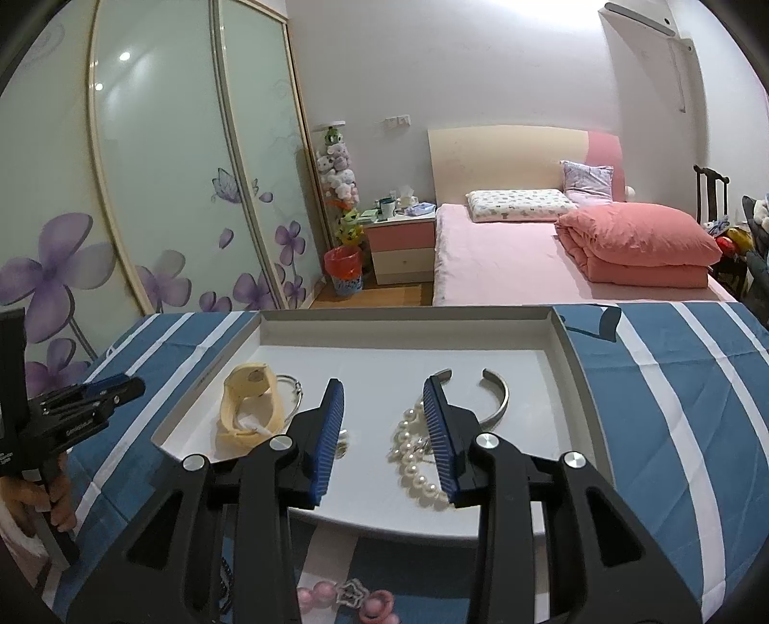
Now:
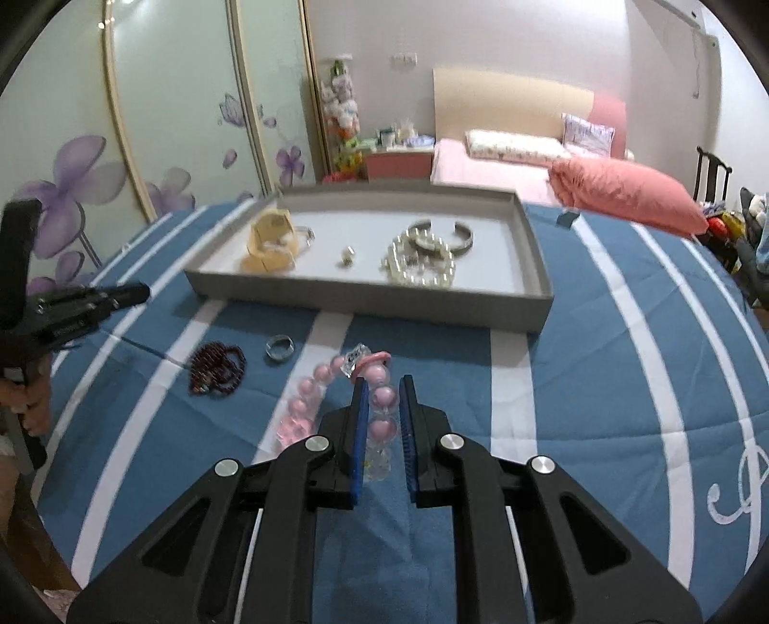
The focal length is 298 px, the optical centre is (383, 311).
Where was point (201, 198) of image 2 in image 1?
[197, 282]
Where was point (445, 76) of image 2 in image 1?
[439, 135]
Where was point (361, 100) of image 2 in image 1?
[358, 167]
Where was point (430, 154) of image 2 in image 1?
[433, 221]
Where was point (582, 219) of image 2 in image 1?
[624, 317]
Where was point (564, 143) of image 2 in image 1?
[565, 191]
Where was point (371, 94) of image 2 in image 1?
[367, 160]
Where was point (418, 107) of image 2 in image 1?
[416, 171]
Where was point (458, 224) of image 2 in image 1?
[487, 372]
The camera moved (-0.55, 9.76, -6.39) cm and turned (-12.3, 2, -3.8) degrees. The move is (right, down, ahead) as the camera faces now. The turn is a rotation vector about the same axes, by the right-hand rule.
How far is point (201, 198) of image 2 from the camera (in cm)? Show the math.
Match in image 1: (197, 282)
Lens distortion: too large to triangulate
Estimated depth ≈ 105.1 cm
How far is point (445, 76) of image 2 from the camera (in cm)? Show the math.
Match in image 1: (439, 135)
Lens distortion: too large to triangulate
Estimated depth ≈ 151.5 cm
